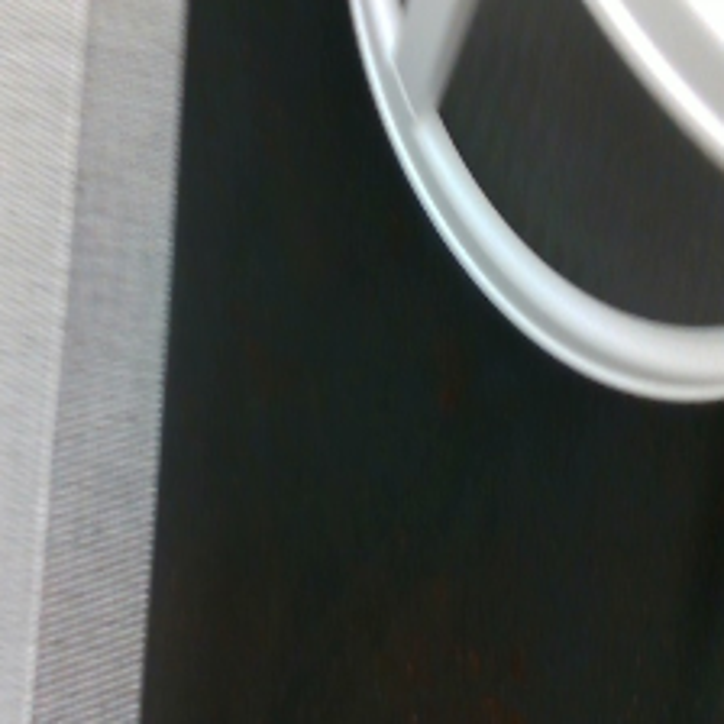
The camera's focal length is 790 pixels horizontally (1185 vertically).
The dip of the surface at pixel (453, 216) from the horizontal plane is 63 deg.
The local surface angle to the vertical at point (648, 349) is 79 deg.
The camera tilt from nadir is 12 deg.
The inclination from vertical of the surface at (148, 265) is 89 deg.
